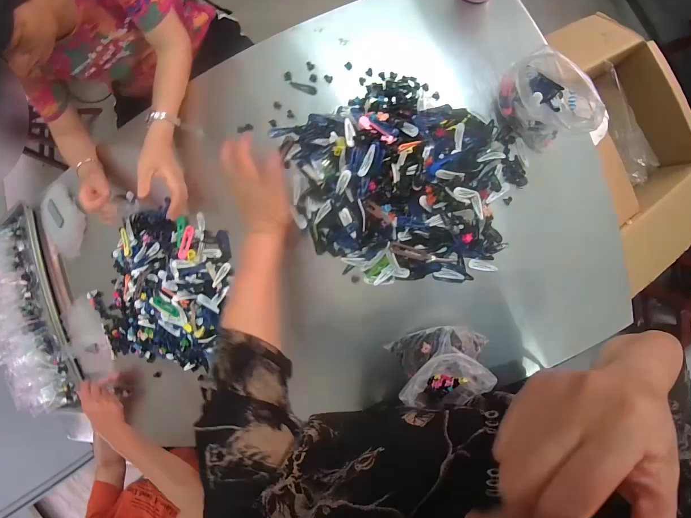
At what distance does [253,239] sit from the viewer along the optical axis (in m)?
0.451

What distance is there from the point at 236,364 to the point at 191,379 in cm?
33.7

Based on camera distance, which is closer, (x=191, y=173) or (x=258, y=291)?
(x=258, y=291)

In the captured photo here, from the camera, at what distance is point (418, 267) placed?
1.668 ft

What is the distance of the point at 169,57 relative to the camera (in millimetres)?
491

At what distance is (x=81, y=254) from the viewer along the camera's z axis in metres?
0.624

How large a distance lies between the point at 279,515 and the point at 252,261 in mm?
314

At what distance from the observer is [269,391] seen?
378 millimetres

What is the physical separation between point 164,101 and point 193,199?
195 mm

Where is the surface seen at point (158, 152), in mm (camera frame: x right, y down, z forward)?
(-296, -166, 480)

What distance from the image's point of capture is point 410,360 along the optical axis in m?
0.483

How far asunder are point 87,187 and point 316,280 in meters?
0.455

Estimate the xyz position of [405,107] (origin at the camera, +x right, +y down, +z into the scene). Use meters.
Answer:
(0.091, -0.222, 0.476)

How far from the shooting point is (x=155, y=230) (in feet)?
1.886

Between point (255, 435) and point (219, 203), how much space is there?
41.7 centimetres

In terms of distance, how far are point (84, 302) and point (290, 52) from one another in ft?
2.307

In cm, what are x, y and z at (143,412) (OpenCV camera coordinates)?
(-42.7, 34.4, 61.2)

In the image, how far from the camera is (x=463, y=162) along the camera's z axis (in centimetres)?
46.5

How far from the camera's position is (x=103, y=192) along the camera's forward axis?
479 mm

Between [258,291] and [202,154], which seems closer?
[258,291]
